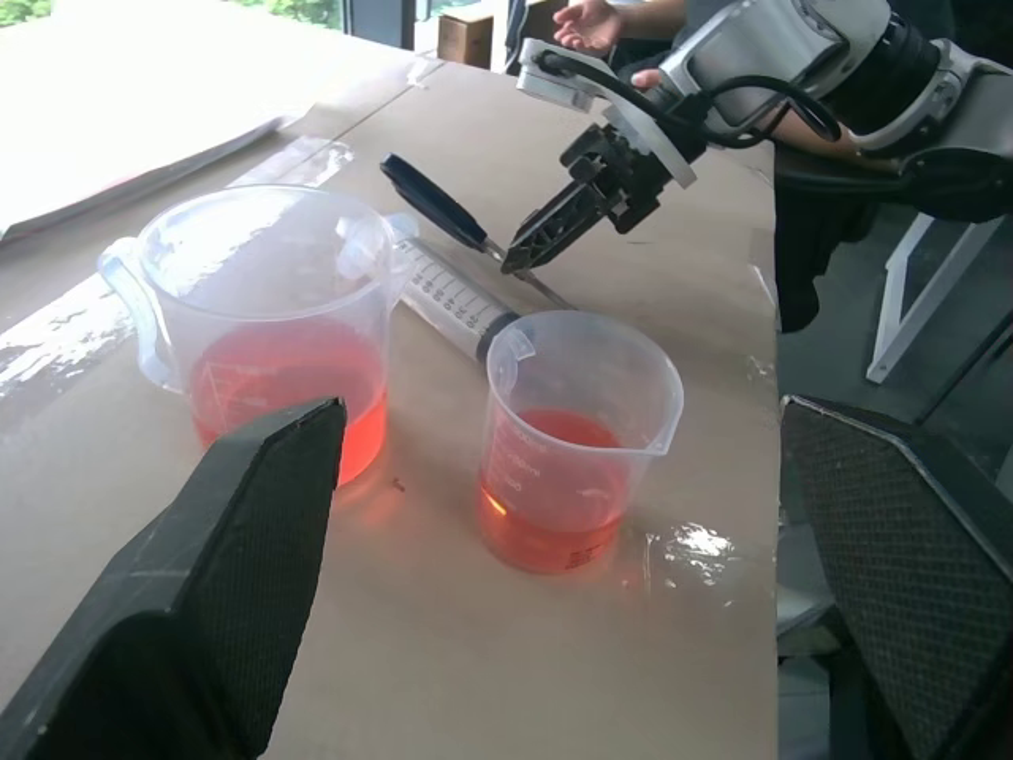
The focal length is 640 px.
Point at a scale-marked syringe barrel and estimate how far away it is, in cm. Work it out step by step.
Pixel: (459, 307)
Endpoints: (428, 320), (462, 275)
Span in pixels = sqrt((462 - 428)^2 + (320 - 275)^2) = 56 px
True span ≈ 3.3 cm
Distance from the camera = focal length * true span / span in pixels = 640 * 3.3 / 56 = 37.7 cm
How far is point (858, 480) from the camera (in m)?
0.081
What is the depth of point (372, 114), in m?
0.595
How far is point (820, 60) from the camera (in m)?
0.309
